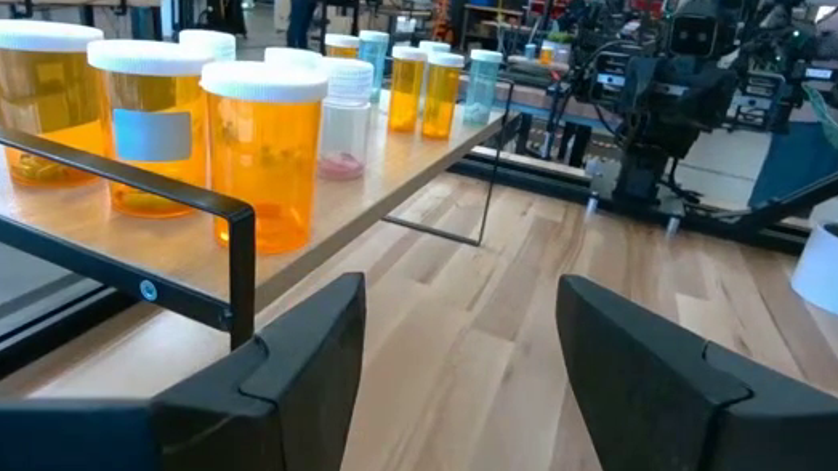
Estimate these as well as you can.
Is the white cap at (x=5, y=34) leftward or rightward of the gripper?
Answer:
left
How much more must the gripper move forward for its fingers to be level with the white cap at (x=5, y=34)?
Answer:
approximately 14.0 centimeters
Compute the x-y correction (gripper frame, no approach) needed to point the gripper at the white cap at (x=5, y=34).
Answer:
left: 19.3 centimeters / up: 5.1 centimeters
